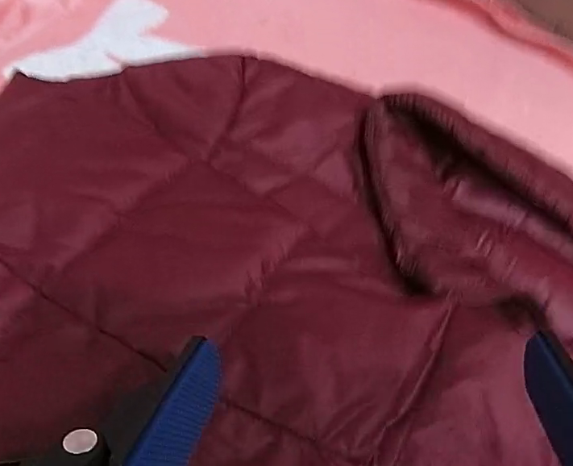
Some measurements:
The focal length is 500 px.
3D distance between the point at (56, 87) and the point at (480, 300)	21.8 centimeters.
camera-to-point at (197, 409) distance	10.7 centimeters.
viewer distance to the point at (499, 199)	23.3 centimeters.
